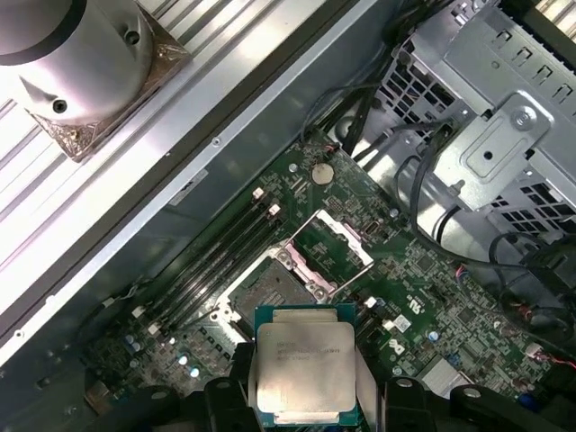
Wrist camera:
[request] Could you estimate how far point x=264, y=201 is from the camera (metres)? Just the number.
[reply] 0.311
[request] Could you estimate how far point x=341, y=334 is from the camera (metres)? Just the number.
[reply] 0.155
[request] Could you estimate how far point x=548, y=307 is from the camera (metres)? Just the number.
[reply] 0.302
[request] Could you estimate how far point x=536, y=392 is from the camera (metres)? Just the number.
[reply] 0.308
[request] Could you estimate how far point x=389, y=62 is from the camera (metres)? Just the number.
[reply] 0.304
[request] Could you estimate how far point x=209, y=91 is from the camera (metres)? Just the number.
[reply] 0.363
